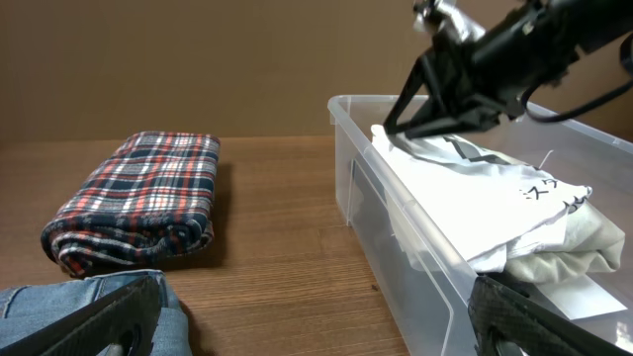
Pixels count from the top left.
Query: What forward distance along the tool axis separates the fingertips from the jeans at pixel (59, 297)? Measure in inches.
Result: That'd be 3 inches.
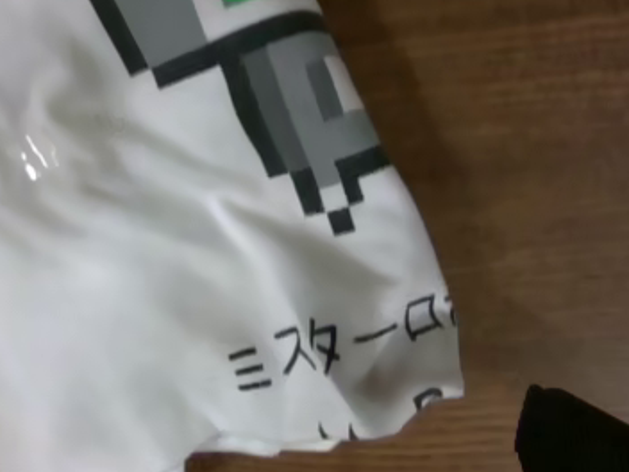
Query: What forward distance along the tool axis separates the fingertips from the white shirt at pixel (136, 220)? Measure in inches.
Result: That'd be 3 inches.
